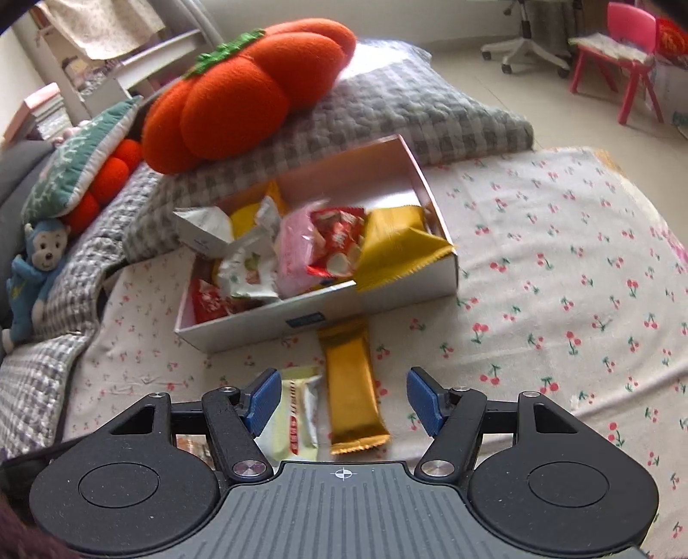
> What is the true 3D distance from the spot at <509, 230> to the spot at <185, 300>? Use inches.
From the spot at <509, 230> to the spot at <185, 300> it is 12.5 in.
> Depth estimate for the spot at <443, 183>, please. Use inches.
The spot at <443, 183> is at a depth of 12.9 in.
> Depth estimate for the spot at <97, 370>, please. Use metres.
Measured from the camera, the spot at <97, 370> is 0.357 m away.
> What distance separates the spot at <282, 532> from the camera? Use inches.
In this image, the depth of the spot at <282, 532> is roughly 1.6 in.
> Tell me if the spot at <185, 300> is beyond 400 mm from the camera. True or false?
False.
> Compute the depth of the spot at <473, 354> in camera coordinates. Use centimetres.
From where the picture was taken, the spot at <473, 354> is about 21.6 cm away.
